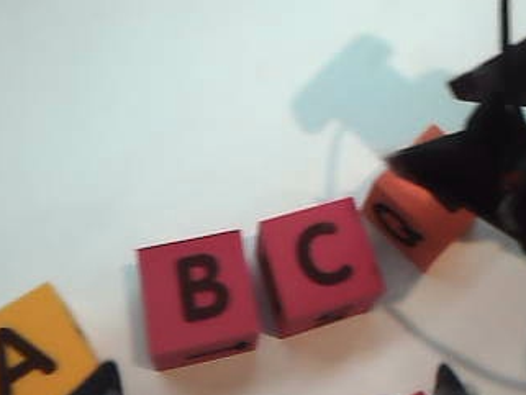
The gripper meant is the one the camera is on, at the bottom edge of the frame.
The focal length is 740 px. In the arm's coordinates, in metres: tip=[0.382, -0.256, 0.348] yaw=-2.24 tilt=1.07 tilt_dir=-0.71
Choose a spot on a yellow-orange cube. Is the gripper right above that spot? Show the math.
Yellow-orange cube: at (15, 363)
Going straight down, the gripper lands: below the picture
Gap right in the picture ≈ -0.114 m
Gap up in the picture ≈ 0.054 m
Picture right, in the arm's axes = (cos(yaw), sin(yaw)) = (cos(-2.24), sin(-2.24)) = (-0.620, -0.784)
Picture up, in the arm's axes = (-sin(yaw), cos(yaw)) = (0.784, -0.620)
Move = gap right × picture right + gap up × picture up = -0.114 × (-0.620, -0.784) + 0.054 × (0.784, -0.620) = (0.113, 0.056) m
Goal = tip + move = (0.382, -0.256) + (0.113, 0.056) = (0.495, -0.200) m
Length of the move = √(0.113² + 0.056²) = 0.126 m
Lined up (within 0.02 m)? 0.126 ≥ 0.02, so no
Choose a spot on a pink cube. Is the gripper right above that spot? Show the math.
Pink cube: at (320, 264)
Going straight down, the gripper lands: below the picture
Gap right in the picture ≈ 0.017 m
Gap up in the picture ≈ 0.105 m
Picture right, in the arm's axes = (cos(yaw), sin(yaw)) = (cos(-2.24), sin(-2.24)) = (-0.620, -0.784)
Picture up, in the arm's axes = (-sin(yaw), cos(yaw)) = (0.784, -0.620)
Move = gap right × picture right + gap up × picture up = 0.017 × (-0.620, -0.784) + 0.105 × (0.784, -0.620) = (0.072, -0.078) m
Goal = tip + move = (0.382, -0.256) + (0.072, -0.078) = (0.454, -0.334) m
Length of the move = √(0.072² + (-0.078)²) = 0.106 m
Lined up (within 0.02 m)? 0.106 ≥ 0.02, so no
